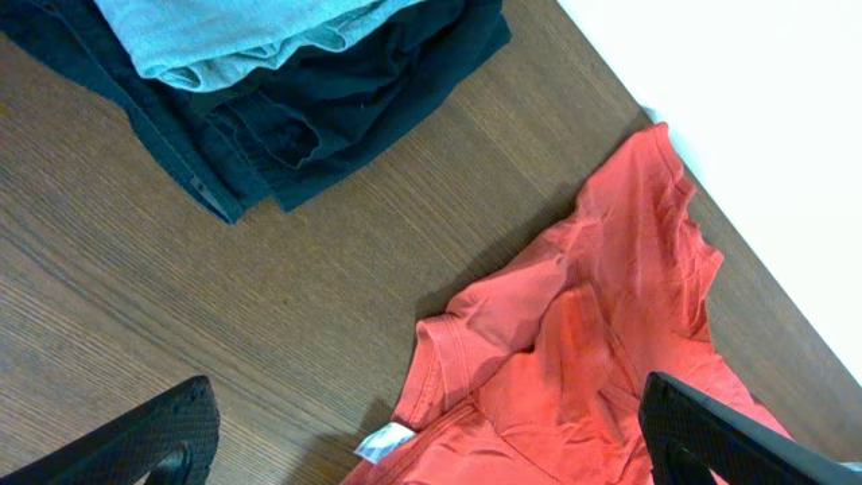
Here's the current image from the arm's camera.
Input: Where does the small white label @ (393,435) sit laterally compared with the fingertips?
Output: Left 0.027 m
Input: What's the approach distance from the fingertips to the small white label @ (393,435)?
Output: 0.154 m
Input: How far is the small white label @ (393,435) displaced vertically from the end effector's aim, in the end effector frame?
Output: Down 0.195 m
